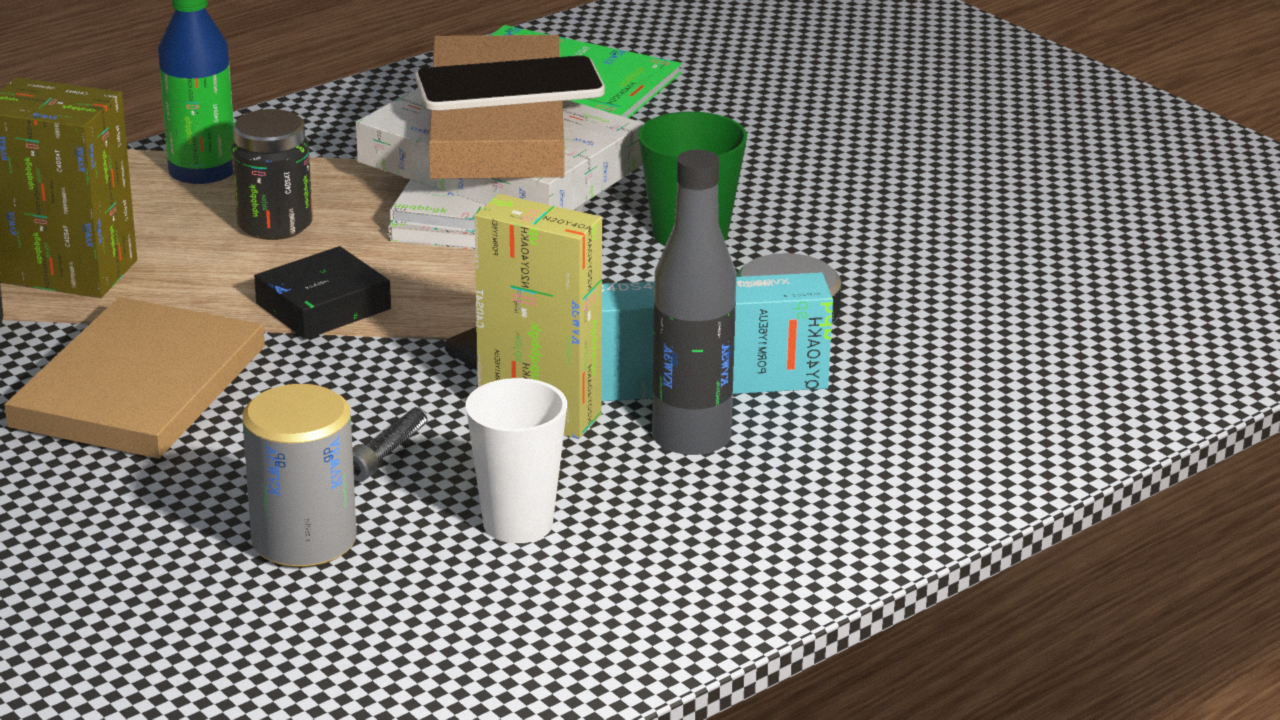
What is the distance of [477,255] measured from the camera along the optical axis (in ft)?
6.621

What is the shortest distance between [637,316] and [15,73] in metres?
2.513

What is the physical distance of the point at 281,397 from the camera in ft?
6.217

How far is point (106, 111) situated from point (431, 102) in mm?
277

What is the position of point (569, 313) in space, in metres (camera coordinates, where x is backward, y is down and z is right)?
(-2.007, -0.034, -0.052)

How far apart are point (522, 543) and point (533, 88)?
1.740 feet

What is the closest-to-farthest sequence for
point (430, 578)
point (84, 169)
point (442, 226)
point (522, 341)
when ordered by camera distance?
point (430, 578) → point (522, 341) → point (84, 169) → point (442, 226)

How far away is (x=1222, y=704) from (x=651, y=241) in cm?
101.0

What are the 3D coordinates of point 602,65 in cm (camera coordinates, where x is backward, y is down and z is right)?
(-261.8, -28.2, -3.6)

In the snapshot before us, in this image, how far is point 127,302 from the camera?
218.3 cm

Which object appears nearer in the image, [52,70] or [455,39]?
[455,39]

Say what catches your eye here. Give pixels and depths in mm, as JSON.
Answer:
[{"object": "jar", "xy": [271, 174], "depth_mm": 2284}, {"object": "box", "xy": [322, 292], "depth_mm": 2187}]

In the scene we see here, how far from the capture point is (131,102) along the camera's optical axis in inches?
167.53

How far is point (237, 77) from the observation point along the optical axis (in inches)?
170.84

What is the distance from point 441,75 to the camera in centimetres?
234.8

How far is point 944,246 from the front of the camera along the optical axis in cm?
233.1

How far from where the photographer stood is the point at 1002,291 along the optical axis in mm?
2264

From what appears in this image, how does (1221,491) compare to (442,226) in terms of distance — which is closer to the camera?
(442,226)
